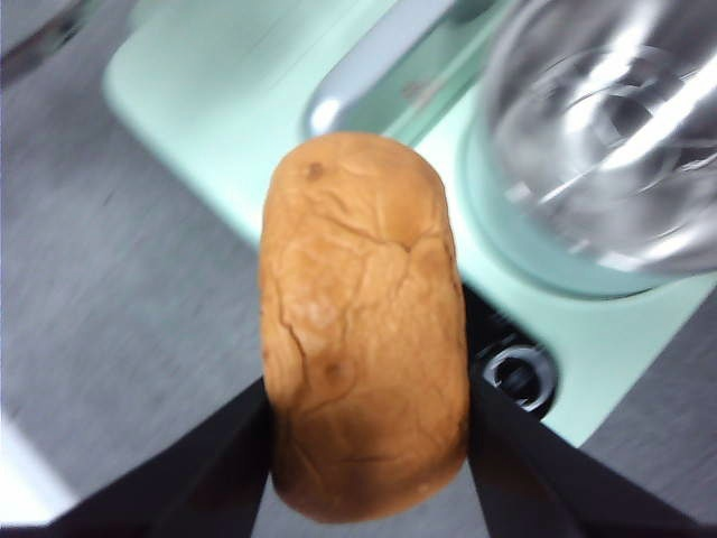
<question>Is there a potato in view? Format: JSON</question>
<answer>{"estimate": true}</answer>
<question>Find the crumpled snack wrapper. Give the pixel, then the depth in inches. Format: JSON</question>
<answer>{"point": null, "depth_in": null}</answer>
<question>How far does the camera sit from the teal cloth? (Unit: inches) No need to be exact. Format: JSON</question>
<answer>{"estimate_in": null}</answer>
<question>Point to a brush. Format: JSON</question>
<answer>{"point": null}</answer>
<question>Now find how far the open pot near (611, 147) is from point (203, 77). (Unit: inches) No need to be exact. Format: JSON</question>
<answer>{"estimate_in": 9}</answer>
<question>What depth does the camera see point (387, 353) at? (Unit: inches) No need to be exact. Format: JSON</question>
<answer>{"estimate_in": 4}</answer>
